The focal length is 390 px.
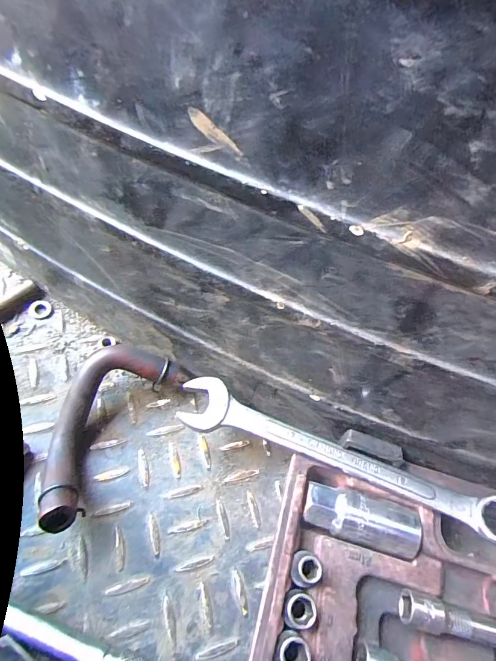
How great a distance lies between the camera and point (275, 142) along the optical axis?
0.13 metres

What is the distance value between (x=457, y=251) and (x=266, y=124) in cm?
7.7

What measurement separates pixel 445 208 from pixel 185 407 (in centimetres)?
20.3

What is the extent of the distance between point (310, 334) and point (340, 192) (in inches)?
2.90

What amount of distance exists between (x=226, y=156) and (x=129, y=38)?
0.156ft

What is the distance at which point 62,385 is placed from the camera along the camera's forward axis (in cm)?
26.7

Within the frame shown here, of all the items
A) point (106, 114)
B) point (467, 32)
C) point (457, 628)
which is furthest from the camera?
point (457, 628)

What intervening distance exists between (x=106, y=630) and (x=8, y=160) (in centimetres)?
25.0

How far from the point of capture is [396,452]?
0.23 m

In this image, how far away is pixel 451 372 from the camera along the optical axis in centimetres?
17.1

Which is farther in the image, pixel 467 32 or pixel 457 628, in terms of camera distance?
pixel 457 628

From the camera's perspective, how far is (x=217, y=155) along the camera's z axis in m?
0.14

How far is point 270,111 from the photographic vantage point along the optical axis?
124 millimetres

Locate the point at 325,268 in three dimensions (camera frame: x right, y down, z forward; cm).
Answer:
(3.1, -2.5, 15.7)

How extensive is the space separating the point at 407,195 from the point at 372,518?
178 mm

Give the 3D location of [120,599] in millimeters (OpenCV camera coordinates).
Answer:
(-69, 145, 208)

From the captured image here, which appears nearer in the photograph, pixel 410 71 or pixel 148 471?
pixel 410 71

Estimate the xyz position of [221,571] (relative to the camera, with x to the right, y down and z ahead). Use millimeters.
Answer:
(-15, 138, 222)

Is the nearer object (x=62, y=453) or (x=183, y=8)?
(x=183, y=8)

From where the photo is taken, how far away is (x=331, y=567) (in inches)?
8.16

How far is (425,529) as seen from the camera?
0.717ft

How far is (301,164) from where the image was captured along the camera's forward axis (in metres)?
0.13

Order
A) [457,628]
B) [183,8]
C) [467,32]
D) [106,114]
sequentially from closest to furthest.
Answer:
[467,32] < [183,8] < [106,114] < [457,628]
